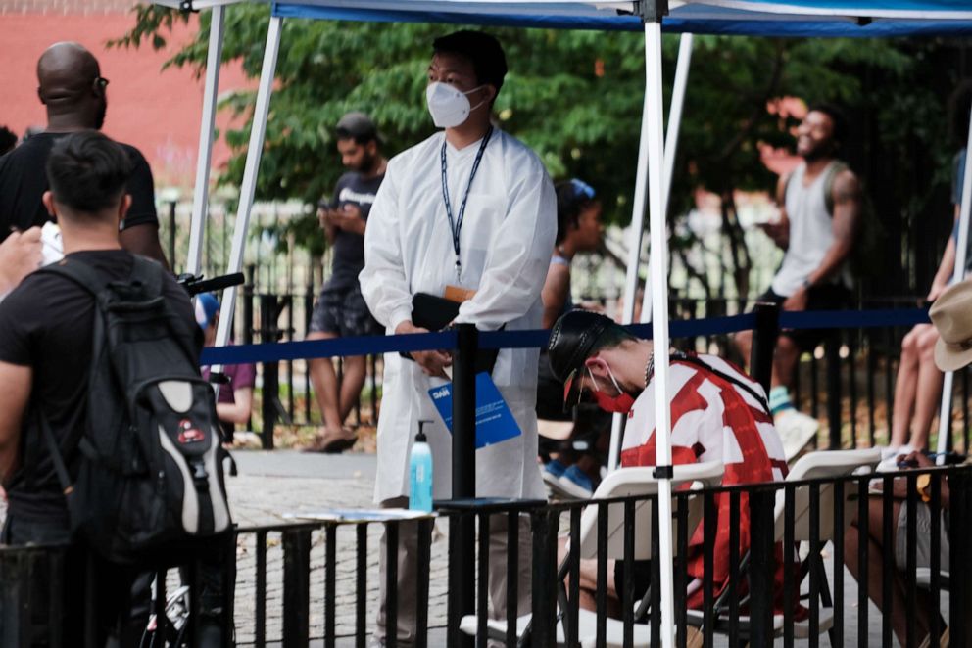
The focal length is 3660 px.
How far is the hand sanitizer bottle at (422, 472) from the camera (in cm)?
1165.6
